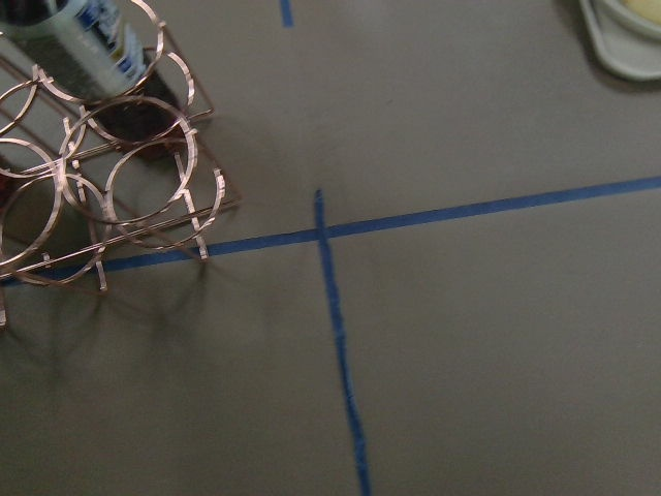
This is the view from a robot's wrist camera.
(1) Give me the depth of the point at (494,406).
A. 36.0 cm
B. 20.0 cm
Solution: A.
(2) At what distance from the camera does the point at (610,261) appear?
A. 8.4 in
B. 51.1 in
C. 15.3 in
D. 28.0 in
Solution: C.
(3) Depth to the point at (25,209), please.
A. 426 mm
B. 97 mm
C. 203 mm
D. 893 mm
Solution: A.
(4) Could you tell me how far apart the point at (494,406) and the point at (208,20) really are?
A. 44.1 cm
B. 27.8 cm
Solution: A.
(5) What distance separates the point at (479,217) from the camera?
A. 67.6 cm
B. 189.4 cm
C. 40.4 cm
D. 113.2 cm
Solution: C.
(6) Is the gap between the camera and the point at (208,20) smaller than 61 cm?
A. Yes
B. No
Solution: A.
